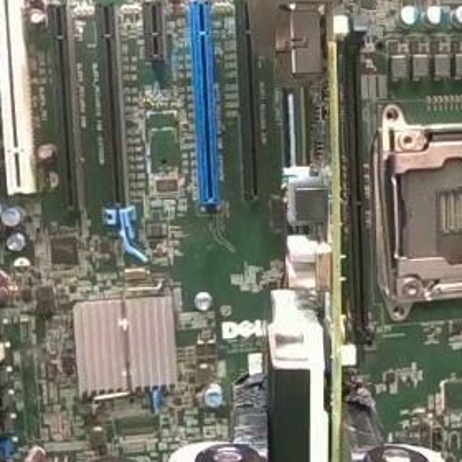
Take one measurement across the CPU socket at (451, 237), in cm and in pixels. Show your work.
Real size ≈ 8.4 cm
Opposite edges: (448, 124), (453, 299)
Size in pixels = sqrt((453 - 448)^2 + (299 - 124)^2) = 175 px
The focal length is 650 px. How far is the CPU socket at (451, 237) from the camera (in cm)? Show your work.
Depth = focal length * real size / size in pixels = 650 * 8.4 / 175 = 31.2 cm
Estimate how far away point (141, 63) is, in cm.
29.3
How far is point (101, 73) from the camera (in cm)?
29.0
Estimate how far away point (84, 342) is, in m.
0.29
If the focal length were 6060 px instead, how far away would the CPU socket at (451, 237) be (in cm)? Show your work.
Depth = focal length * real size / size in pixels = 6060 * 8.4 / 175 = 290.9 cm
